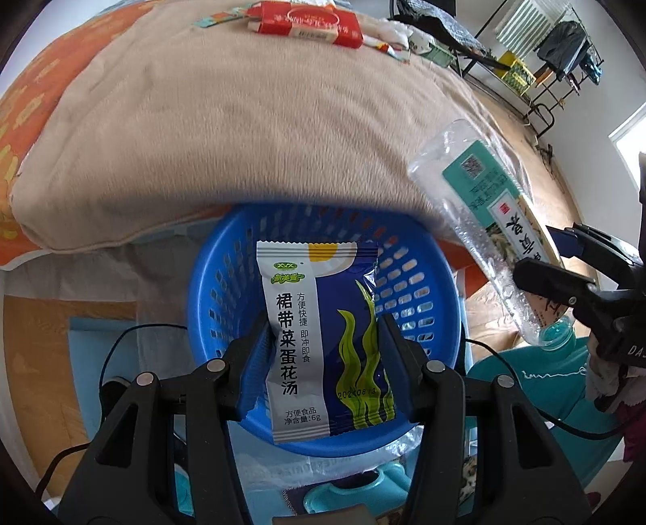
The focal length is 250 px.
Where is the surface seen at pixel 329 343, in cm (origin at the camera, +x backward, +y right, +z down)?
(-10.9, 0.2, 4.0)

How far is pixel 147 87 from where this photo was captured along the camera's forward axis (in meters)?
0.135

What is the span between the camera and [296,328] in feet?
0.352

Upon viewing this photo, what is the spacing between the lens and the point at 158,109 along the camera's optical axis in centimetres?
13.5

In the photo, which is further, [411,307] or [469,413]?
[411,307]

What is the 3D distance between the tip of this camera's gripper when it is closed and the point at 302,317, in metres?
0.024

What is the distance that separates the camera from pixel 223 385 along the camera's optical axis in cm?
6.9

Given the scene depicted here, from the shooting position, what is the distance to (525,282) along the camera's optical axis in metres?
0.102

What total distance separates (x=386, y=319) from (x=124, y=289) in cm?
46.7

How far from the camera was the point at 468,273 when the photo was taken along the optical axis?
490 mm

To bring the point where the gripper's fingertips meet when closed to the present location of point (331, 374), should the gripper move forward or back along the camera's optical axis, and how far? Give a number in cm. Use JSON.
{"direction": "back", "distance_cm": 2.4}

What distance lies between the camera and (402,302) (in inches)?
12.16

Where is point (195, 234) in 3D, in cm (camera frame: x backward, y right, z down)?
(-42.0, -24.0, -4.0)

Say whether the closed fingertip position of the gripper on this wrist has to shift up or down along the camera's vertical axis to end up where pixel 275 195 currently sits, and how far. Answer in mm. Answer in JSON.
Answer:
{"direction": "up", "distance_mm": 74}

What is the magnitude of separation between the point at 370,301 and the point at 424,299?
0.585ft

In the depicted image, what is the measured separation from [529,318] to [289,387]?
14.3cm

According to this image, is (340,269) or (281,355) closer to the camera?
(281,355)

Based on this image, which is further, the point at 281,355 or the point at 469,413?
the point at 281,355

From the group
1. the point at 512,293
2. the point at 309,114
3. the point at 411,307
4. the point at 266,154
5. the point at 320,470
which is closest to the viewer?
the point at 512,293

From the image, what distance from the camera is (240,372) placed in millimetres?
73

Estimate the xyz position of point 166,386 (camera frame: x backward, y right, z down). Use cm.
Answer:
(-6.5, -5.5, 4.6)

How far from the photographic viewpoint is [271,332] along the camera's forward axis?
107mm

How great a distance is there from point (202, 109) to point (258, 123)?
0.154ft

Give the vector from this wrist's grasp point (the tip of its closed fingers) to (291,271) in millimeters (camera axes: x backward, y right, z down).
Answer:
(11, -15, -27)

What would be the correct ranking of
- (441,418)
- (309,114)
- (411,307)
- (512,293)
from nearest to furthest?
(441,418) < (512,293) < (309,114) < (411,307)

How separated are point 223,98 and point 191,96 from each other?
0.092 ft

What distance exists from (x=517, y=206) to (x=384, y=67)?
0.270 metres
